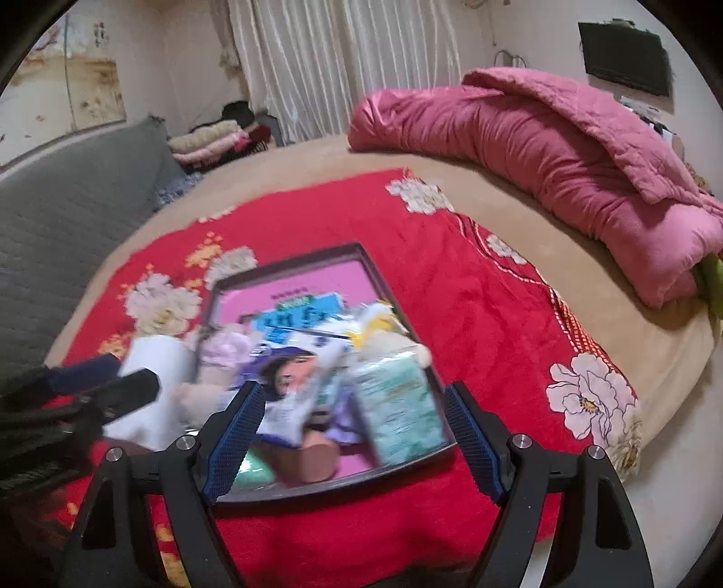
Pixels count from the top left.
Please determine how far apart the spot at (552,299) and the spot at (215,432) are. I need it in mm.
367 millimetres
Depth to the spot at (223,342), please. I need it in mm.
229 millimetres
How far away from the viewer does the spot at (460,264) sit, in mm?
356 millimetres
depth check: the spot at (552,299) vs the spot at (493,135), which is farther
The spot at (493,135)
How far is the spot at (474,280) from where the picture was taken, in mm?
334 millimetres
